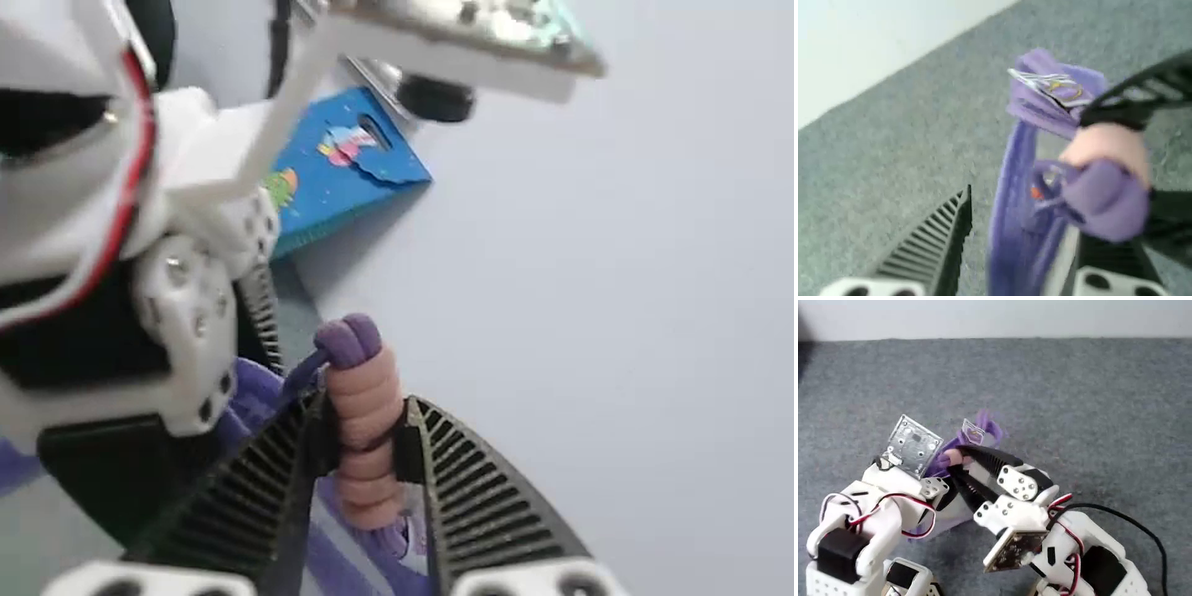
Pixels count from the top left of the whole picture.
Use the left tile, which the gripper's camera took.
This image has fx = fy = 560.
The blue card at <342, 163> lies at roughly 646 mm from the camera.
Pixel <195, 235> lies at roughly 118 mm from the camera.
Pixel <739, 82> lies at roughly 479 mm from the camera.
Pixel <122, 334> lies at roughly 113 mm from the camera.
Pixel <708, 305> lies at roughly 467 mm from the camera.
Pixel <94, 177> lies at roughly 107 mm from the camera.
